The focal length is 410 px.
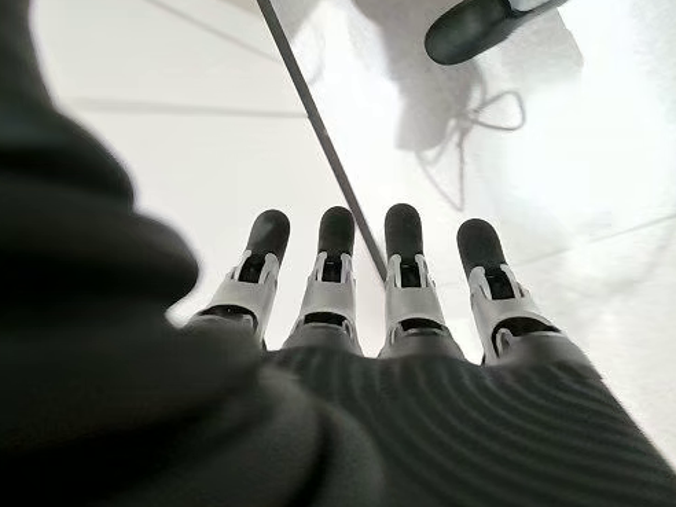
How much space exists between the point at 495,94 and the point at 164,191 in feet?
1.294

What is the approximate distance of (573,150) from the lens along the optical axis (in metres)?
0.468

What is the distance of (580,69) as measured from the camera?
44.9 centimetres

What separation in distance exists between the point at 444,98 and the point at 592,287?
0.288 meters

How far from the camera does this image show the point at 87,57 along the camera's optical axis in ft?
0.849

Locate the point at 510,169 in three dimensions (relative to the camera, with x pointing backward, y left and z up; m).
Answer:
(-0.491, -0.209, 0.102)

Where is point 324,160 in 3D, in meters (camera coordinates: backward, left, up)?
(-0.497, 0.016, 0.116)

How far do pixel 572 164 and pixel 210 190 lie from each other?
1.330ft

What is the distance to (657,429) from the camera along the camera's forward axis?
49.7 cm

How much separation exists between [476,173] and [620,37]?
0.205m

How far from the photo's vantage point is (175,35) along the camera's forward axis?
1.109ft

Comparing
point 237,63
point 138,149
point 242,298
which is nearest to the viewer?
point 242,298

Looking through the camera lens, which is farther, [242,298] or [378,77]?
[378,77]

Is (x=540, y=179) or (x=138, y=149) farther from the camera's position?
(x=540, y=179)

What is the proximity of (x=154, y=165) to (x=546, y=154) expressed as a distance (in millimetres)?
424

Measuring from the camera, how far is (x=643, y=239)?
0.465m

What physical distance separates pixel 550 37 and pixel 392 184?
243 millimetres

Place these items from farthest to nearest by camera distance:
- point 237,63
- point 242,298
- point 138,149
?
point 237,63 → point 138,149 → point 242,298

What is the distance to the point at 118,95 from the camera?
10.64 inches

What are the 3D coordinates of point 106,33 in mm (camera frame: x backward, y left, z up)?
(-277, 162, 155)

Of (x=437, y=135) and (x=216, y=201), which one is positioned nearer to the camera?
(x=216, y=201)

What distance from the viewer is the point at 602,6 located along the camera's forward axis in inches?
17.00

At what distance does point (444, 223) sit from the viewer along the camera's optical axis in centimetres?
52.9
